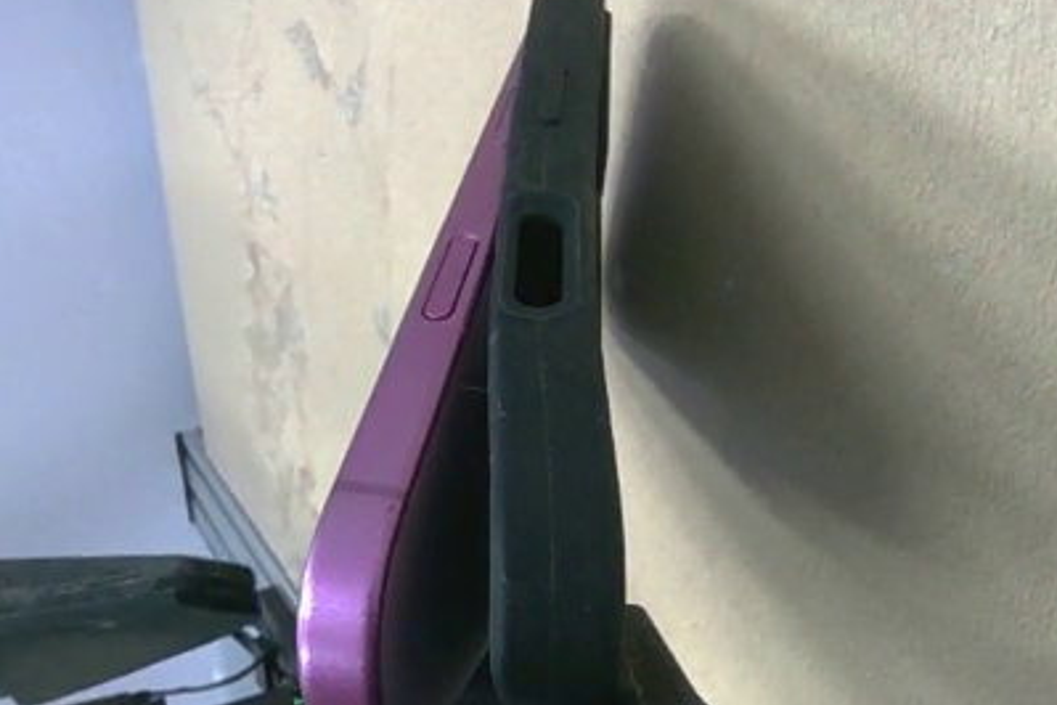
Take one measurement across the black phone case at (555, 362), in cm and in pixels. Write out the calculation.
Real span ≈ 1.1 cm
Endpoints: (491, 363), (599, 362)
Span in pixels = √((599 − 491)² + (363 − 362)²) = 108 px
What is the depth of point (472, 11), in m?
0.267
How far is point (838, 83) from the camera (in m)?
0.171
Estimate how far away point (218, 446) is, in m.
0.673
